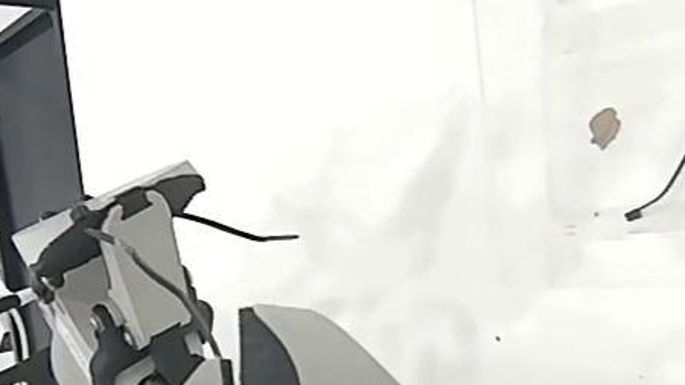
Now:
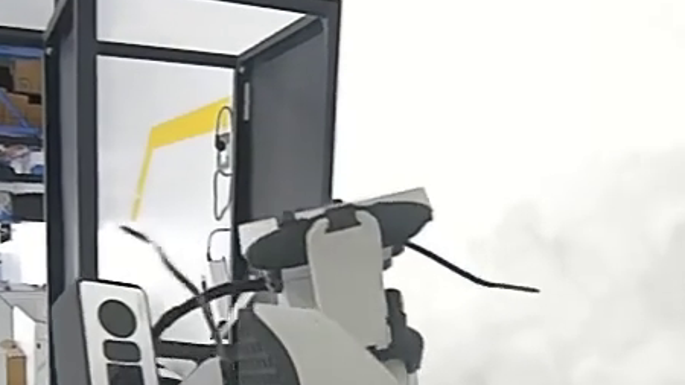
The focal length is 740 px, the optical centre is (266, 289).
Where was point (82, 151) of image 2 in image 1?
out of view
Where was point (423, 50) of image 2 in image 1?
[149, 39]
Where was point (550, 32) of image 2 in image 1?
[261, 12]
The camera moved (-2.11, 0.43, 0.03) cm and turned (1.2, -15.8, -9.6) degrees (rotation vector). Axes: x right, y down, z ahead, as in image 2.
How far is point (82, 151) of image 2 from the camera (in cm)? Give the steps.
Match in image 1: out of view, so can't triangulate
Depth by eye ≈ 93.9 cm
